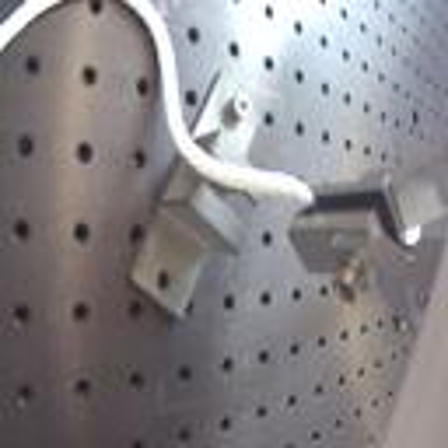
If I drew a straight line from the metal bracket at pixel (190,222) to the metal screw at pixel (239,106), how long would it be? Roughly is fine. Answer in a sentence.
Measured in 3D, the distance from the metal bracket at pixel (190,222) to the metal screw at pixel (239,106) is 0.06 m.
